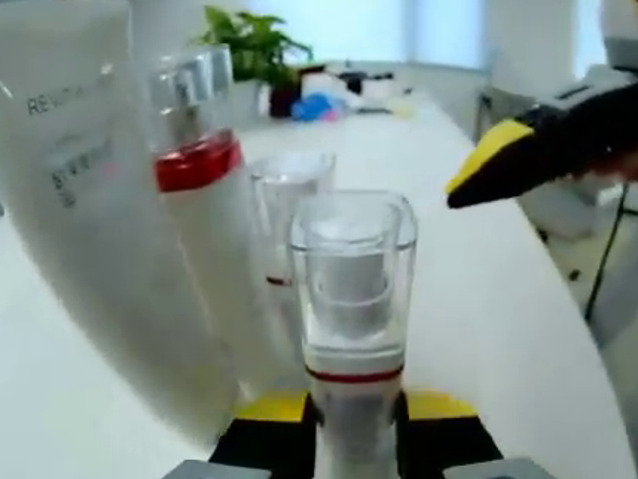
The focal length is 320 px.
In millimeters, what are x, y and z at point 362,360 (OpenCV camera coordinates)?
(10, 30, 74)

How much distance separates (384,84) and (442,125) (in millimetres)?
414

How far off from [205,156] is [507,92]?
7.315 ft

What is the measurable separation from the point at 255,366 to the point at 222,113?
116mm

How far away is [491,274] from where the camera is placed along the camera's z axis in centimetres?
22.9

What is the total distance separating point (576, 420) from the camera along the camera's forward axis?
4.35 inches

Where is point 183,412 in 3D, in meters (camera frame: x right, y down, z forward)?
(-0.049, 0.060, 0.092)

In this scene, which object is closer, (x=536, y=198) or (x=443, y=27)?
(x=536, y=198)

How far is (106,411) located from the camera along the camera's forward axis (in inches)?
5.62

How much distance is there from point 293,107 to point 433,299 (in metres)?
0.72

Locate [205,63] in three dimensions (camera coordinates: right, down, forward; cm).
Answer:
(-4.2, -6.4, 9.7)

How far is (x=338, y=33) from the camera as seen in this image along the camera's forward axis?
1790mm

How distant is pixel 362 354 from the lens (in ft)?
0.24

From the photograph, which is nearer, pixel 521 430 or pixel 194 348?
pixel 194 348

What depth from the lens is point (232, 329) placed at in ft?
0.43

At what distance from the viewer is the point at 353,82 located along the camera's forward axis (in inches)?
45.20

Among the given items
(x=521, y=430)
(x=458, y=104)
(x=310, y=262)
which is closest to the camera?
(x=310, y=262)

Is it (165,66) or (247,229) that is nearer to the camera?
(165,66)

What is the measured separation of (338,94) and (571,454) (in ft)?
2.84

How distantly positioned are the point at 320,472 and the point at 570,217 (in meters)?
1.30

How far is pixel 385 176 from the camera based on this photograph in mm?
421

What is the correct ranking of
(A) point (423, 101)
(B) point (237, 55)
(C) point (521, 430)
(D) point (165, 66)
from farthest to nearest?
(A) point (423, 101)
(B) point (237, 55)
(C) point (521, 430)
(D) point (165, 66)

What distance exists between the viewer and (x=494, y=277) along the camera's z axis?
0.23m
